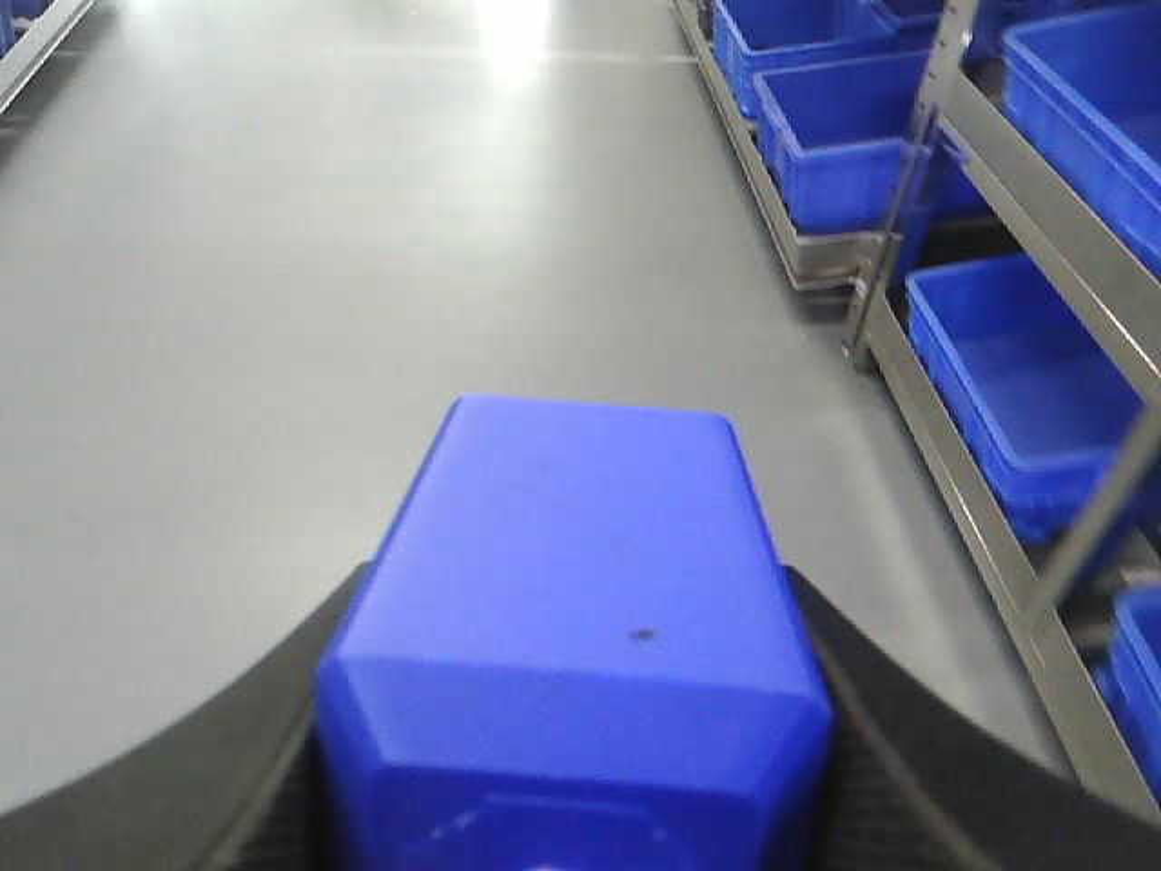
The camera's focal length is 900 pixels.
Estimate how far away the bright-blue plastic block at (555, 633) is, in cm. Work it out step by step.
Real size ~ 4.6 cm
Edges: (340, 633), (802, 633)
Apparent size = 802 - 340 = 462 px
Distance = focal length * real size / apparent size = 900 * 4.6 / 462 = 9.0 cm
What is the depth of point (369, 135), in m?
2.36
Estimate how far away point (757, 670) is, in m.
0.09
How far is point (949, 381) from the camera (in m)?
1.35
